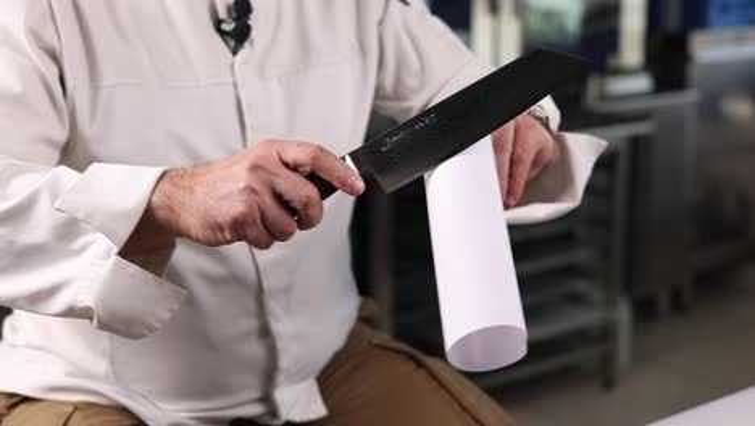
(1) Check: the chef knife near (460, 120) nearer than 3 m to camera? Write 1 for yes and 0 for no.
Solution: 1
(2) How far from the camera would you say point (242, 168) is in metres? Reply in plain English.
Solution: Roughly 1.17 m.
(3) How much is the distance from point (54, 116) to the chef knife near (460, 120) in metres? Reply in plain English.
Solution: About 0.36 m apart.
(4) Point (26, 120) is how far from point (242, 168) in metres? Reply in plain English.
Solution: Best guess: 0.23 m.
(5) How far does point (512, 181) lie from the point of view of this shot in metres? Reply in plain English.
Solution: Maybe 1.40 m.
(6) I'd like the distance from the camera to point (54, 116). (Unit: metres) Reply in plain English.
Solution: The camera is 1.32 m from point (54, 116).
